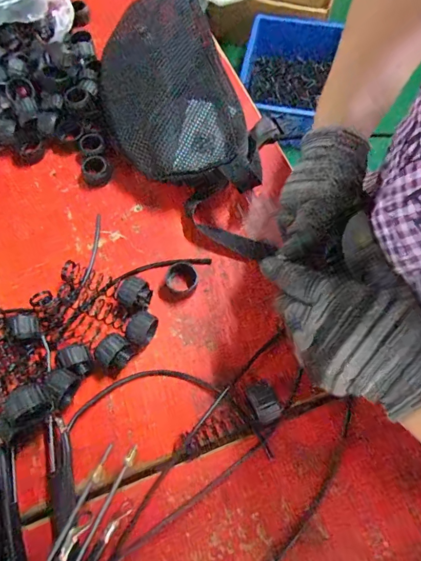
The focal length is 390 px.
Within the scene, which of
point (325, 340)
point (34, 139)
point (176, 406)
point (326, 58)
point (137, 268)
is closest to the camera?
point (325, 340)

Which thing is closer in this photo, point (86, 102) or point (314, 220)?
point (314, 220)

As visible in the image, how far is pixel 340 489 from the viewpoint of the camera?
32.3 cm

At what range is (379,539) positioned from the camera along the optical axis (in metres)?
0.311

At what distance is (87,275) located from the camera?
38.0cm

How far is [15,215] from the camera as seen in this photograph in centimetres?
41.7

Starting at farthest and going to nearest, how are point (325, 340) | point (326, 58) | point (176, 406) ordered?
point (326, 58)
point (176, 406)
point (325, 340)

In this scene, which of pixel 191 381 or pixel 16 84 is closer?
pixel 191 381

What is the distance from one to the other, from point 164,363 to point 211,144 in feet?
0.735

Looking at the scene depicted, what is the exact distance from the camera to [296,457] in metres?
0.325

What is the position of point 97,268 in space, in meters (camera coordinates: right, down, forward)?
(-0.116, -0.012, 0.389)

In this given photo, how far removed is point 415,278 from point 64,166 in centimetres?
37.2

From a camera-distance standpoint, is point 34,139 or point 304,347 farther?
point 34,139

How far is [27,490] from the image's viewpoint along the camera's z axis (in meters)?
0.314

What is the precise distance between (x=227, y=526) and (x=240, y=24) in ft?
5.276

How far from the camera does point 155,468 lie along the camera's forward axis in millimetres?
331

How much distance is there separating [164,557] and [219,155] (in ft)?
1.165

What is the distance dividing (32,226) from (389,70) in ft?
1.206

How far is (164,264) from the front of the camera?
397mm

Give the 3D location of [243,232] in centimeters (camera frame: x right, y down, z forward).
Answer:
(3.3, -5.1, 41.6)

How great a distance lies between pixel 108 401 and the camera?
1.137 feet

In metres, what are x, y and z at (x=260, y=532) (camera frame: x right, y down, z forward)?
(0.037, 0.194, 0.306)

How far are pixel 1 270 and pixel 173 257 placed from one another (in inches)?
7.04
